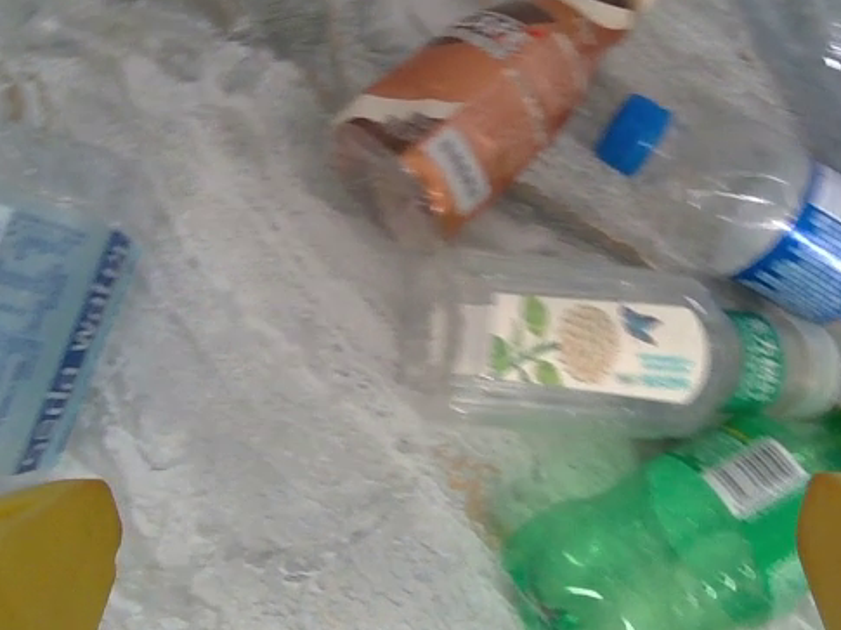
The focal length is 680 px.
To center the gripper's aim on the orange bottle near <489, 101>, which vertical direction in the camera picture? Direction: up.
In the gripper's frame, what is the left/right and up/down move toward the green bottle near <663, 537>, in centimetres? You'd go 6.7cm to the right and 10.0cm down.
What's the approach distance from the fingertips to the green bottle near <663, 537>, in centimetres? 8.7cm more.
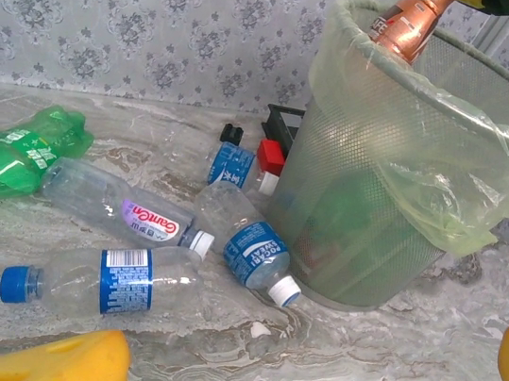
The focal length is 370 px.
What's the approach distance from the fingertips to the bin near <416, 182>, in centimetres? 20.3cm more.
